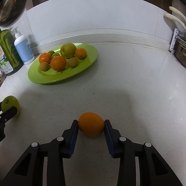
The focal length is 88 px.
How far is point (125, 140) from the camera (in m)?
0.07
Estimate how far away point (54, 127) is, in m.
0.13
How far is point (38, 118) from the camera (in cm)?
14.4
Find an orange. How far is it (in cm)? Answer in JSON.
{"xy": [91, 124], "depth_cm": 10.4}
